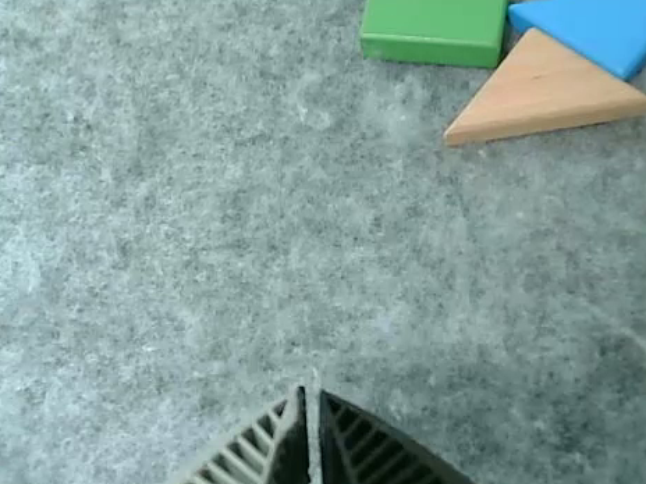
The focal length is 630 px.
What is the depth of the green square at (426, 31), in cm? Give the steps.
Actual span ≈ 2.2 cm
Opposite edges: (361, 31), (504, 31)
Span in the image = 504 - 361 = 143 px
Distance from the camera = focal length · actual span / span in the image = 630 · 2.2 / 143 = 9.7 cm
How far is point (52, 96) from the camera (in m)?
0.106
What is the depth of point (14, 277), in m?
0.102
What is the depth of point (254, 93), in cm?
10.2
